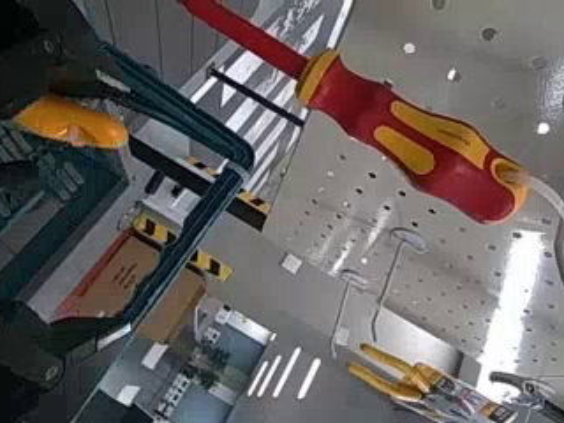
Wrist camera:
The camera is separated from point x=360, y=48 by 0.226 metres.
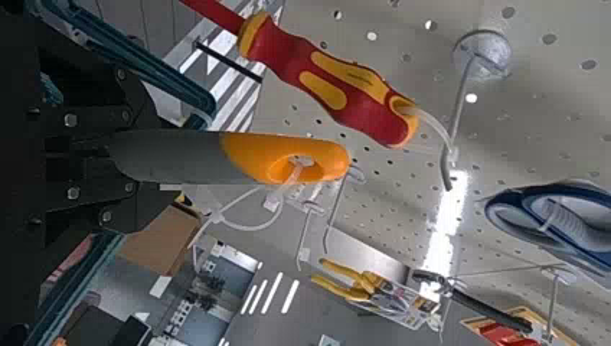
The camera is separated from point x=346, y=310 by 4.345 metres.
